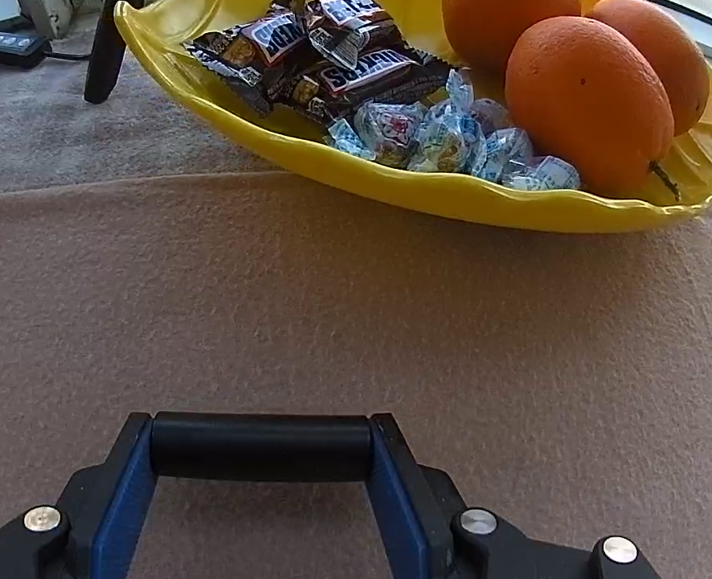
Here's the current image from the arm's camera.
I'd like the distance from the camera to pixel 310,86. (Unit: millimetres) Maybe 184 millimetres.
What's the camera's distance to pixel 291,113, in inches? Approximately 7 inches.
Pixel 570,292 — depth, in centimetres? Estimated at 17 centimetres.
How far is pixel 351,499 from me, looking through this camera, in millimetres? Estimated at 127 millimetres.
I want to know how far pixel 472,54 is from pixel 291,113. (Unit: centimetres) Just about 10 centimetres.
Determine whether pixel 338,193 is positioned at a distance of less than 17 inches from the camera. yep
